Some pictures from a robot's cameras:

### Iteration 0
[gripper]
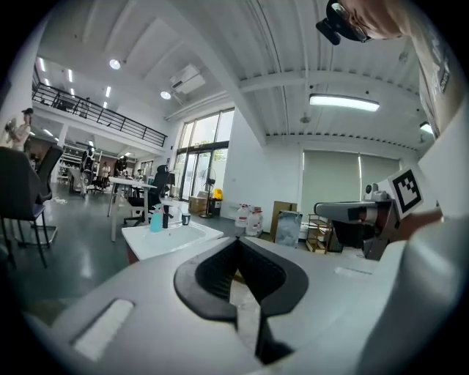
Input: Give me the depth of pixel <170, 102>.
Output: 4.68m

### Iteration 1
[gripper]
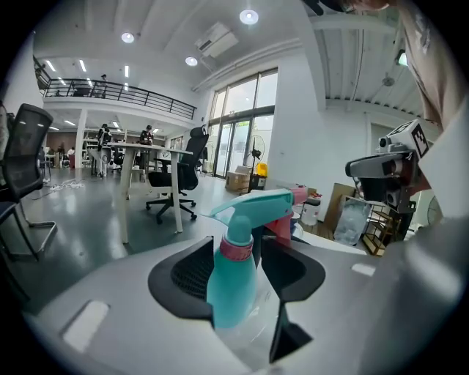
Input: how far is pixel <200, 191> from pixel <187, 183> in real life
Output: 1.31m
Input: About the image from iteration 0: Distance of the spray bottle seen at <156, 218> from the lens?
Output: 0.63m
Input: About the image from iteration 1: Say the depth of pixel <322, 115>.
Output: 1.89m
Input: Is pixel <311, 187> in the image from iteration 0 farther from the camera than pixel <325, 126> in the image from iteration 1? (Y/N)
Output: Y
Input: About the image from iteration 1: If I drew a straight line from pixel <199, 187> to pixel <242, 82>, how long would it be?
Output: 4.49m
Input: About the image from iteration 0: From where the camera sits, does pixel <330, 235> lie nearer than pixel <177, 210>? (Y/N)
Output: Y
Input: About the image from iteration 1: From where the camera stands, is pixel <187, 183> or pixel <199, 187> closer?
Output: pixel <187, 183>
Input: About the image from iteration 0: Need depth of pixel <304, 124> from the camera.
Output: 2.18m
